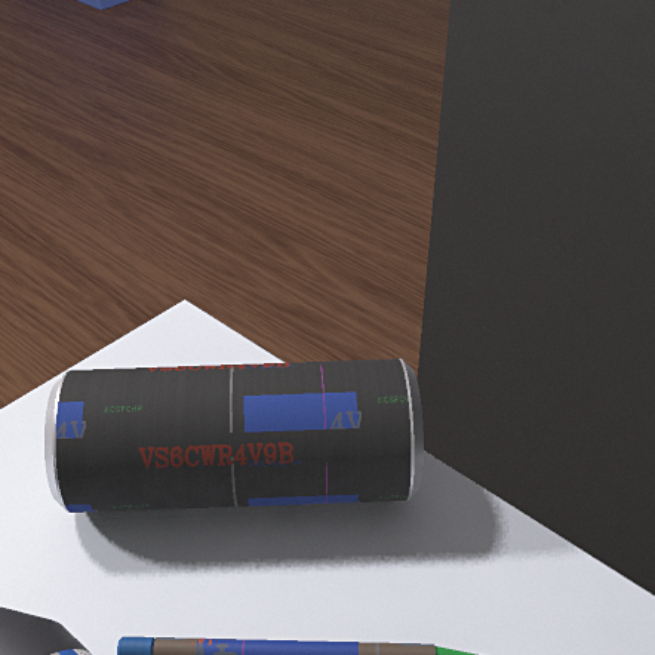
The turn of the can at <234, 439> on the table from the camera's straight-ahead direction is 86°.
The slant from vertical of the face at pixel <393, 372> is 82°.
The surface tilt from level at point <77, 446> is 49°.
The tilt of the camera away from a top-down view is 51°.
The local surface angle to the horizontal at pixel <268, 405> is 22°.
